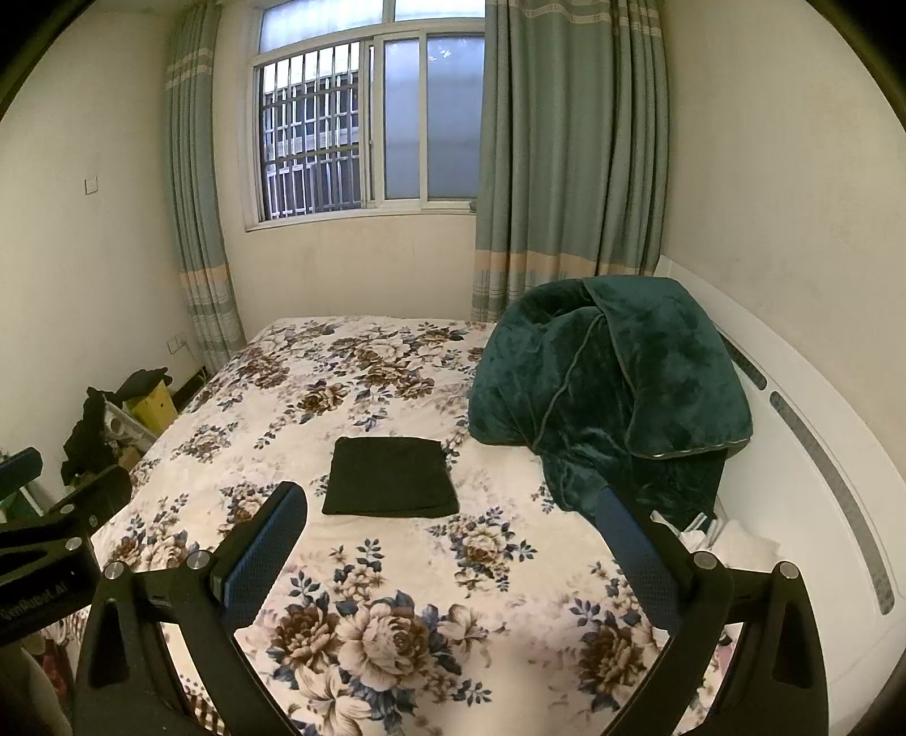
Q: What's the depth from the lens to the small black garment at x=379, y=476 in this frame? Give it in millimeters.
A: 843 millimeters
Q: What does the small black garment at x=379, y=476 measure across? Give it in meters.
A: 0.31 meters
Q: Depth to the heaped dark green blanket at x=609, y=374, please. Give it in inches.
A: 34 inches
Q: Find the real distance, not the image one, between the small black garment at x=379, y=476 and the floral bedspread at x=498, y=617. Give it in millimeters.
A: 449 millimeters
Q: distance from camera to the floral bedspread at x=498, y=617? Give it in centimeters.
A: 56 centimeters
